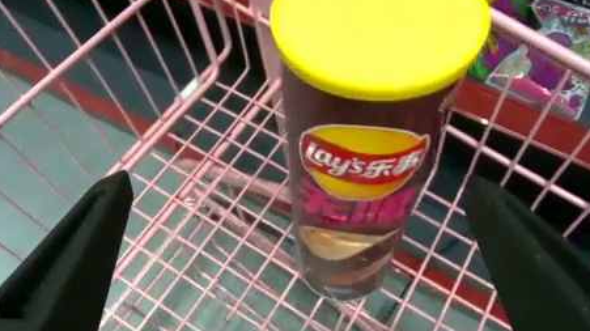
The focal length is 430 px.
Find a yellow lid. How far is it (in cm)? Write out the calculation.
Location: (380, 25)
Edge pixels: (272, 32), (487, 32)
Apparent size = 487 - 272 = 215 px
Real size: about 6.6 cm
Distance = focal length * real size / apparent size = 430 * 6.6 / 215 = 13.2 cm
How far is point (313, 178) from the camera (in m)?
0.18
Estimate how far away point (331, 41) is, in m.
0.14
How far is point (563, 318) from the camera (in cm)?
8.1
